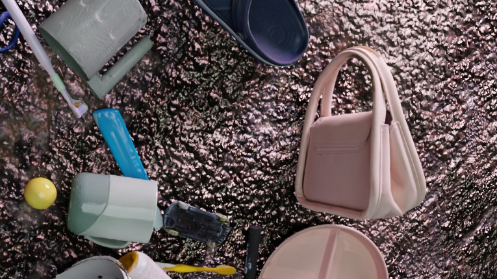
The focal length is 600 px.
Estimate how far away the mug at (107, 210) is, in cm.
78.0
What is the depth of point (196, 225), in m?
0.840
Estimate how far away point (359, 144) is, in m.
0.783
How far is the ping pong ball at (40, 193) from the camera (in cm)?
75.8
